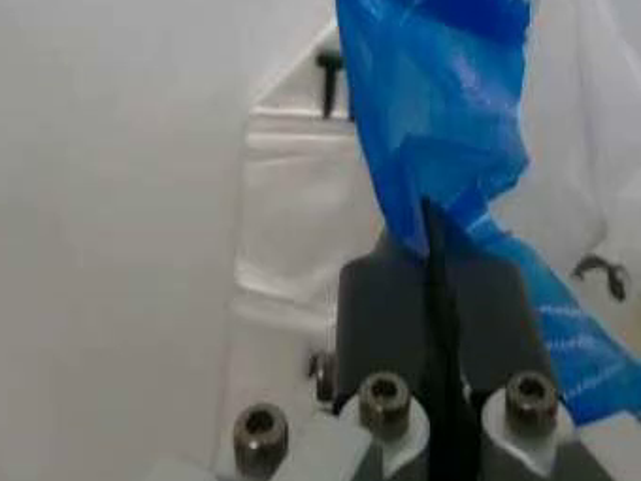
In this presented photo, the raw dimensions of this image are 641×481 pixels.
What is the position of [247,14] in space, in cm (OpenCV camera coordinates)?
(-4.5, -10.8, 39.2)

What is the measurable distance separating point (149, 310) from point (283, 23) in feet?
0.558

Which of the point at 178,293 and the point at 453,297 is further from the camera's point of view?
the point at 178,293

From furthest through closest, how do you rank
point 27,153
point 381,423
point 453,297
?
point 27,153
point 453,297
point 381,423

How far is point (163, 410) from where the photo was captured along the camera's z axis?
17.41 inches

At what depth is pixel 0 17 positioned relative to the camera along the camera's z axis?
1.183ft

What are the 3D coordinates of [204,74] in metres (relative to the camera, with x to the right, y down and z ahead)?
(-0.072, -0.079, 0.394)

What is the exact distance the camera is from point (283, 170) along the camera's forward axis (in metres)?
0.409

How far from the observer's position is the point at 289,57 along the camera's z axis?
1.322 ft

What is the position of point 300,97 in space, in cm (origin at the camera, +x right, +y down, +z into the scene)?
(-1.1, -7.0, 40.0)

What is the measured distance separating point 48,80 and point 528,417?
35.9 cm

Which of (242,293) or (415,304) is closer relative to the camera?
(415,304)

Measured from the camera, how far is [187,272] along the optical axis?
0.422m

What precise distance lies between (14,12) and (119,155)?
0.272 feet

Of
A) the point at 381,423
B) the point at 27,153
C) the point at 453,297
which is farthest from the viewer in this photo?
the point at 27,153

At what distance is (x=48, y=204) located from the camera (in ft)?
1.283

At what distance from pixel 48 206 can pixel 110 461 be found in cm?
14.4

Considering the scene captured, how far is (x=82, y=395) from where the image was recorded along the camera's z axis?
426 mm

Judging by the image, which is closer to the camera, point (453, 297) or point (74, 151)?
point (453, 297)

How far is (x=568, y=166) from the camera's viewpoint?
430 millimetres

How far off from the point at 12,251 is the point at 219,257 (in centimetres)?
12.7

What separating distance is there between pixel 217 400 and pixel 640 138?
37.1 centimetres

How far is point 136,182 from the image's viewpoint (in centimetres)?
40.0
